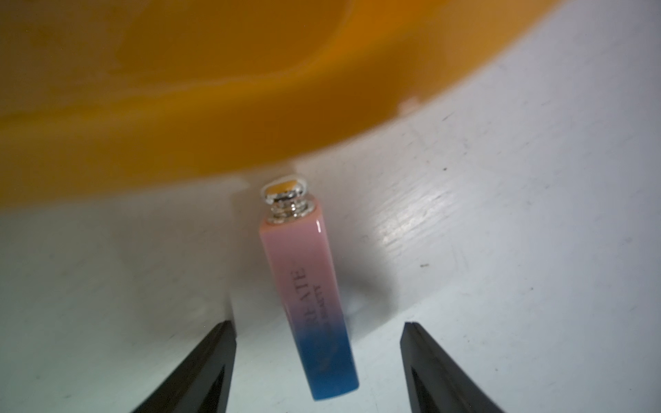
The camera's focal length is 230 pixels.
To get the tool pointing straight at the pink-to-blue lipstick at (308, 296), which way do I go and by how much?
Left: 0.6cm; up: 2.7cm.
